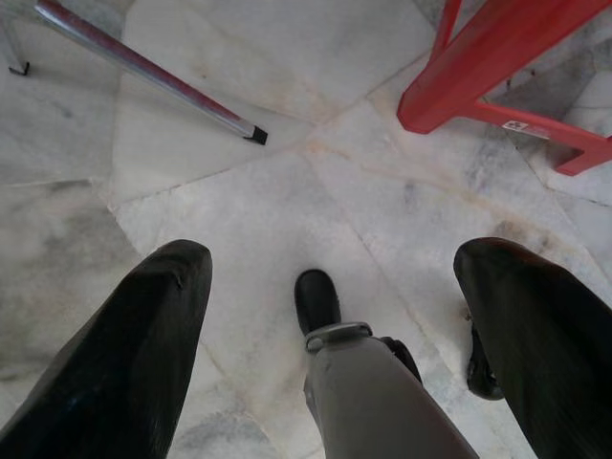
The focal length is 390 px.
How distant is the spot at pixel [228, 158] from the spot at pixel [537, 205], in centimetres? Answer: ~53.5 centimetres.
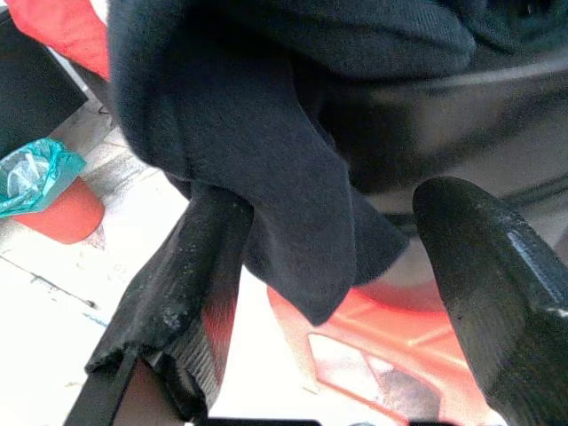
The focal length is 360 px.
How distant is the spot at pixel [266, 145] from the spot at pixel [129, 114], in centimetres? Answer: ~3.2 centimetres.
